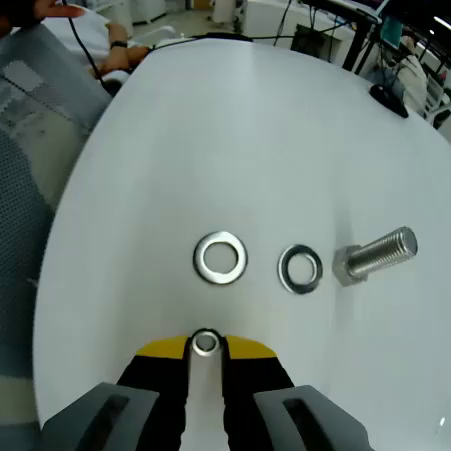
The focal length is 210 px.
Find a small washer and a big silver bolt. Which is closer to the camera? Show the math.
Small washer: pixel (219, 237), depth ≈ 14.3 cm
Big silver bolt: pixel (355, 260), depth ≈ 11.7 cm
Depths: 11.7 < 14.3
Closer: big silver bolt
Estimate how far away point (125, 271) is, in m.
0.14
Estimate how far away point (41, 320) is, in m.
0.13
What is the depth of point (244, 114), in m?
0.18
